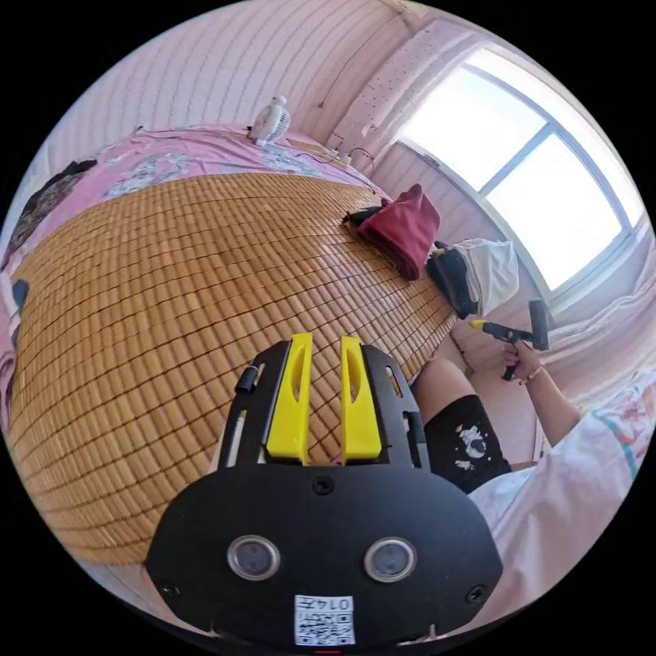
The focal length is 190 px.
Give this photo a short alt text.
Fisheye view of a gripper with yellow fingers over a bed in a bright room.
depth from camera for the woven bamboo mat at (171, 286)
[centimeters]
22.4
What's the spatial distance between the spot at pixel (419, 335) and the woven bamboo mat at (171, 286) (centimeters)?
50.1
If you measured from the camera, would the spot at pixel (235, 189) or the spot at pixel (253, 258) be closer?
spot at pixel (253, 258)
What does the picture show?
A person in black shorts sits beside a bed holding a handheld device, with folded fabric, a small fan and pink bedding nearby and a window on the right.
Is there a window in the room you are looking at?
Yes, there is one.
